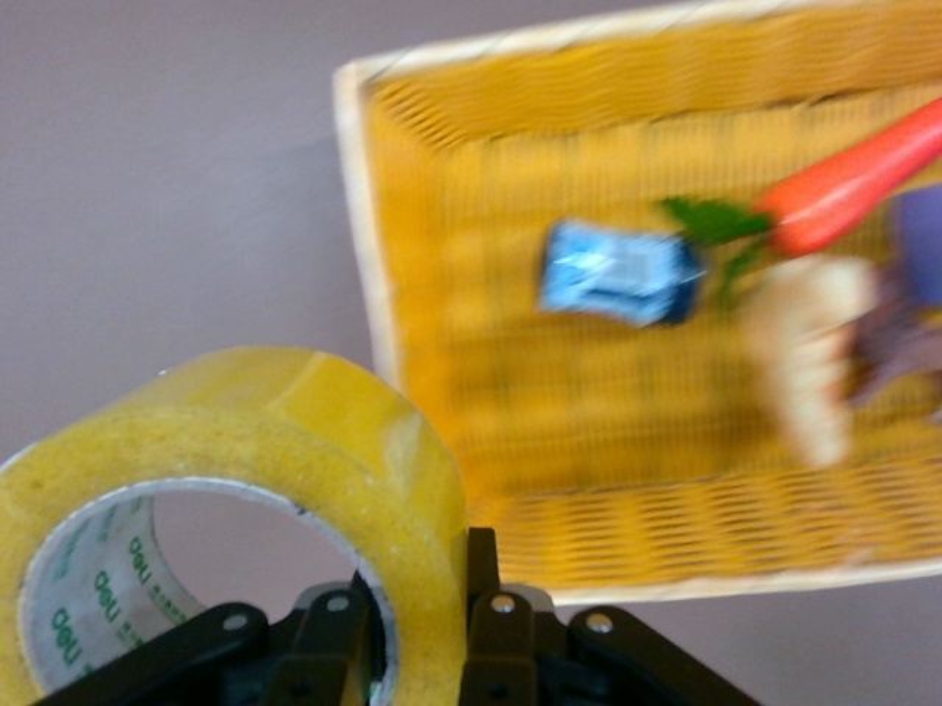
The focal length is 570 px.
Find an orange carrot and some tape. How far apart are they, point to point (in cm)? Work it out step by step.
Orange carrot: at (813, 206), depth: about 28.7 cm
Tape: at (292, 430), depth: about 10.6 cm
Offset in the image plane: about 22.5 cm
Depth offset = 28.7 - 10.6 = 18.1 cm
Distance = sqrt(offset in the image plane^2 + depth offset^2) = sqrt(22.5^2 + 18.1^2) = 28.9 cm
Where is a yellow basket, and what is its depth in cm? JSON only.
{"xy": [633, 477], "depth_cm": 35.8}
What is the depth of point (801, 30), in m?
0.258
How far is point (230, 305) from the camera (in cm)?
34.5
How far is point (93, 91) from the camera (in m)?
0.322
